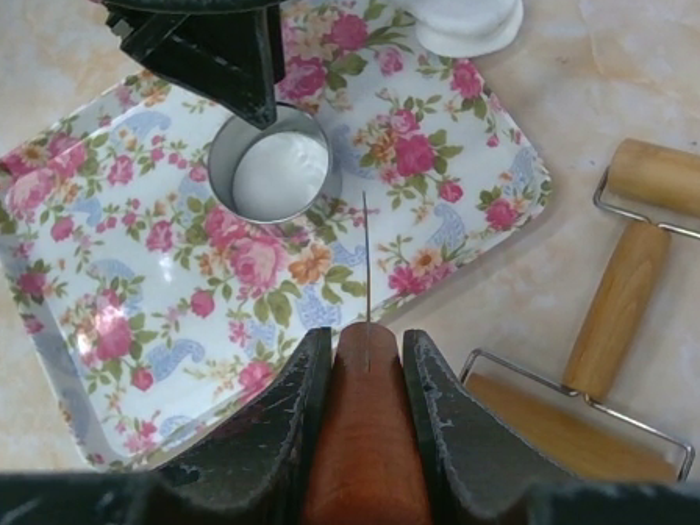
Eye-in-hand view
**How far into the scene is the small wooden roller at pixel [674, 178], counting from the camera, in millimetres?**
328 mm

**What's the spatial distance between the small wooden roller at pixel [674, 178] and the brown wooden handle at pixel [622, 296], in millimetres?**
62 mm

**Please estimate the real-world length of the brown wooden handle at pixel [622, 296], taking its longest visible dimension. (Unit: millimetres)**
87 mm

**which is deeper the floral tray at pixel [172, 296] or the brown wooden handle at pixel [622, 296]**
The floral tray

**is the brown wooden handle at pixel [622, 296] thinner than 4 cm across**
Yes

